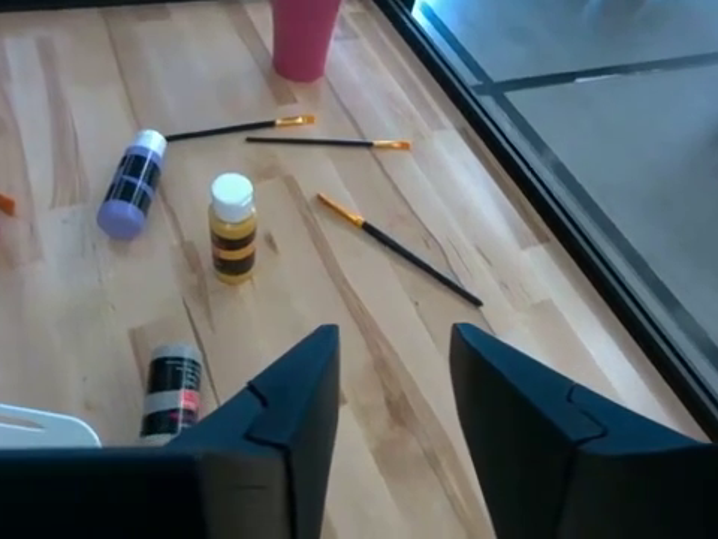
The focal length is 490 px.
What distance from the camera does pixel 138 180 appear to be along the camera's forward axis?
0.39 meters

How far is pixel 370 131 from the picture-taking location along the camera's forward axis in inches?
20.71

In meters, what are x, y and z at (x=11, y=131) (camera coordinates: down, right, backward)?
(-0.125, -0.313, -0.434)

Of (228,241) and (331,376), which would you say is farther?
(228,241)

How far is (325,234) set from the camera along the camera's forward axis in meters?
0.44

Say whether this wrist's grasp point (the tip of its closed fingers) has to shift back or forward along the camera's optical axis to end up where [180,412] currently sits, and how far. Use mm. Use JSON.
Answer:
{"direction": "forward", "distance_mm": 196}

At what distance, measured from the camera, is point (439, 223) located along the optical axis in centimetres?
47.3

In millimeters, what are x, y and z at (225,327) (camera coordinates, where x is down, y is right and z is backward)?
(44, -102, -375)

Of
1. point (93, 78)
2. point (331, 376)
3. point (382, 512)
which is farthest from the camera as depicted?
point (93, 78)

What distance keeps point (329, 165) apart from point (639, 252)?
159.6 centimetres

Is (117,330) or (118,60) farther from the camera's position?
(118,60)

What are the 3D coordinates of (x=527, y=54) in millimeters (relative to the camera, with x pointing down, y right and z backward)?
(-1013, 796, -2276)

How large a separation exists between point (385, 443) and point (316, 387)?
0.30 m

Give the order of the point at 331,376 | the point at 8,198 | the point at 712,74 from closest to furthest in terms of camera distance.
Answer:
the point at 331,376, the point at 8,198, the point at 712,74

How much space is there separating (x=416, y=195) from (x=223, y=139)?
0.650ft

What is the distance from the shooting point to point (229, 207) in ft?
1.05

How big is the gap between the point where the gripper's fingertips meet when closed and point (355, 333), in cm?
28.7

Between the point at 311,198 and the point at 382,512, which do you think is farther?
the point at 311,198

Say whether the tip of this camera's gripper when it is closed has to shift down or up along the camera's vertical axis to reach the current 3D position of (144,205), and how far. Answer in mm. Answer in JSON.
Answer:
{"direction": "up", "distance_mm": 69}

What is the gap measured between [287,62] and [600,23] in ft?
8.89

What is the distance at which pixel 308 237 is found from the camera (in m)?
0.43

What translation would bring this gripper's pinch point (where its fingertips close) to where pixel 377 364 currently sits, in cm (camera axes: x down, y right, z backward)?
(5.6, 0.4, -27.3)

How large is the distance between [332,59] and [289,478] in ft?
1.94

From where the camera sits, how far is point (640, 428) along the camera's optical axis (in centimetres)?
6.2

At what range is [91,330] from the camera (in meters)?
0.35

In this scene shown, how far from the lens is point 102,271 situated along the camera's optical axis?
379mm

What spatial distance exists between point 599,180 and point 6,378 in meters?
1.99
